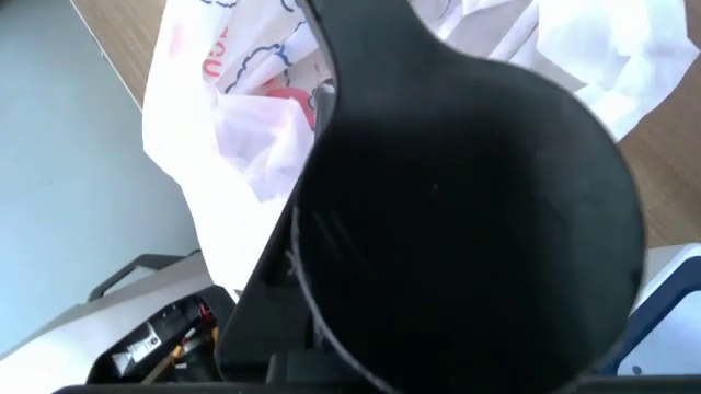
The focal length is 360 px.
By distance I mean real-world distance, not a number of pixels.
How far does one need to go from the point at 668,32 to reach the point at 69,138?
1278 millimetres

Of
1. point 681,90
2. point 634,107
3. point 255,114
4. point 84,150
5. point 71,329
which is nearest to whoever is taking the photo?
point 634,107

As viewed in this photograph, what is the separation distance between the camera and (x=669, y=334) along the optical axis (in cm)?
16.4

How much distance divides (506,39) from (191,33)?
22.9 centimetres

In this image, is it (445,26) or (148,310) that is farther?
(148,310)

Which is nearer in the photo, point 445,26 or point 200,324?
point 445,26

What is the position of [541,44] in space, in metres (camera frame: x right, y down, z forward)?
(0.145, -0.115, 0.270)

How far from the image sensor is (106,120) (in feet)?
3.410

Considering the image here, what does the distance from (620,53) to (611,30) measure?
18 millimetres

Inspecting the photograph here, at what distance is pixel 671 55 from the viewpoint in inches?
7.80

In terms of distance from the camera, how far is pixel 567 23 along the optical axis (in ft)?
0.833

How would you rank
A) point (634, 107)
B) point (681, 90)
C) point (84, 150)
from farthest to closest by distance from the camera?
point (84, 150)
point (681, 90)
point (634, 107)

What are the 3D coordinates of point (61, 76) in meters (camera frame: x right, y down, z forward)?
(-0.876, -0.361, 1.071)

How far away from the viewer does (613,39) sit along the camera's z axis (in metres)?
0.222

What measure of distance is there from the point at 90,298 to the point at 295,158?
96.5cm

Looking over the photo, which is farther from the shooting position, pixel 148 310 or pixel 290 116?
pixel 148 310

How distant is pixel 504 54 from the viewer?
274 millimetres

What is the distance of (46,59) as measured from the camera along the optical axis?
3.560 feet

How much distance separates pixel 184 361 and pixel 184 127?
823 mm

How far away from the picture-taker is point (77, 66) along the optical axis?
1.086m

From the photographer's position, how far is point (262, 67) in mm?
251

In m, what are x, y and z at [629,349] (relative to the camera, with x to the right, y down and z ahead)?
(0.131, 0.073, 0.167)

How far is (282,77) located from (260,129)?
5.4 centimetres
